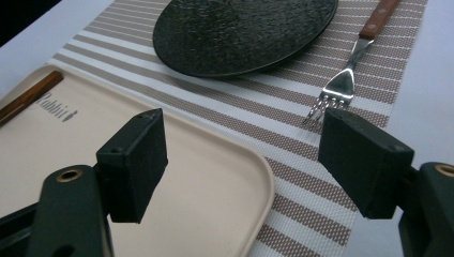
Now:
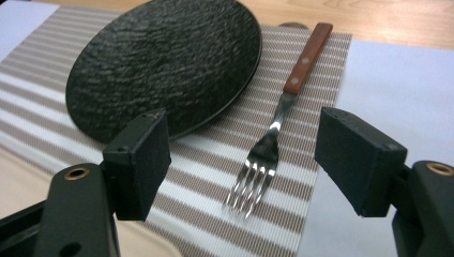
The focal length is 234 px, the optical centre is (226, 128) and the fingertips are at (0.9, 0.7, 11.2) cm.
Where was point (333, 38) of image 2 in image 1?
out of view
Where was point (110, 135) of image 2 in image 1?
[195, 69]
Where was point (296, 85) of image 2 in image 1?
[374, 29]
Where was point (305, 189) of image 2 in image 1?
[380, 118]
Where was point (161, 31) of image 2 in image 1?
out of view
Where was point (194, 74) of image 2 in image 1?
[270, 23]
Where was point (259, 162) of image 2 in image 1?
[333, 96]
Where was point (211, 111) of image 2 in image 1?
[282, 55]
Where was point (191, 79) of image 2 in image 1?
[267, 27]
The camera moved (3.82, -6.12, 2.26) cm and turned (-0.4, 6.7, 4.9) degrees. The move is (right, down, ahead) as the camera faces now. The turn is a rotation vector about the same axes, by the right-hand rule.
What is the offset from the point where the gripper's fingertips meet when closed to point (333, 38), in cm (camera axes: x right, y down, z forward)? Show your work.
Match in image 1: out of view, so can't triangulate
Depth by eye ≈ 22.9 cm
Right of the camera ≈ 10.6 cm
Down from the camera ≈ -8.9 cm
Offset = (right, down, depth) - fingertips = (10.6, -8.9, 22.9) - (0.9, 0.7, 11.2) = (9.7, -9.6, 11.7) cm
If I closed now, would that point be between the fingertips? no
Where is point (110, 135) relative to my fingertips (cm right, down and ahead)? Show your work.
Match in image 1: (195, 69)
Lens distortion: small
Without the rotation = (195, 69) rotated by (0.4, -6.7, -4.9) degrees = (161, 70)
Shift in y = 70 - 135 = -65 px
Pixels from centre = 70 - 128 = -58 px
Depth = (focal length × move down - pixels from centre × move ahead) / shift = (234 × (-6.12) - (-58) × 2.26) / (-65) = (-1432.08 - (-131.08)) / (-65) = -1301 / (-65) = 20.0 cm
Right of the camera = (x - centre x) × depth / focal length = (110 - 226) × 20.0 / 234 = -9.9 cm
Down from the camera = (y - centre y) × depth / focal length = (135 - 128) × 20.0 / 234 = 0.6 cm
Offset = (right, down, depth) - fingertips = (-9.9, 0.6, 20.0) - (0.9, 0.7, 11.2) = (-10.8, -0.1, 8.8) cm
If I closed now, would that point be between the fingertips? no
